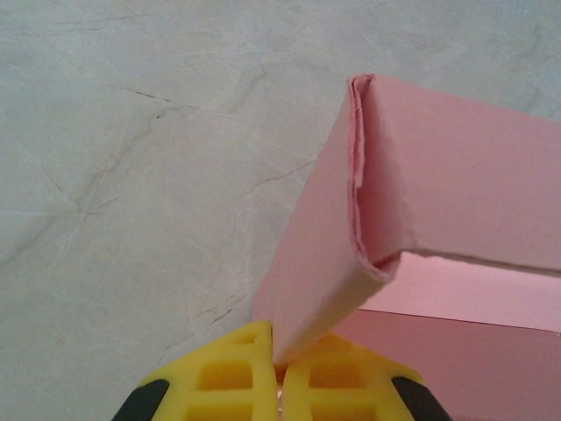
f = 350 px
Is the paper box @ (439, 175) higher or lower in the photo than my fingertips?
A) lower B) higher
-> B) higher
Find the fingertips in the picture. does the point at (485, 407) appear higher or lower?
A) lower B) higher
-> A) lower
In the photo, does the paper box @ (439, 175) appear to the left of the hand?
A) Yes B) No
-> B) No
